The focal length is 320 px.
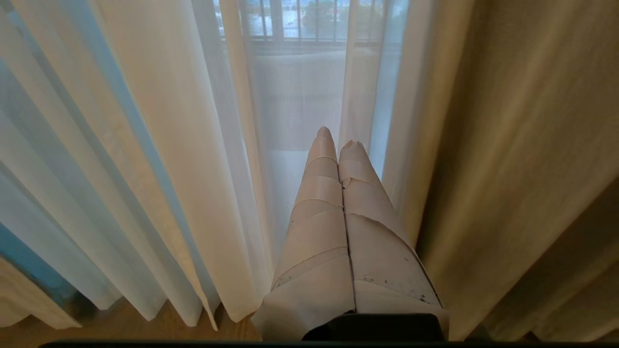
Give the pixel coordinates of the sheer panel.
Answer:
(299,106)

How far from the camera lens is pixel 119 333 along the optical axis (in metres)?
1.108

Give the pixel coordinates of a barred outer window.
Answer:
(310, 22)
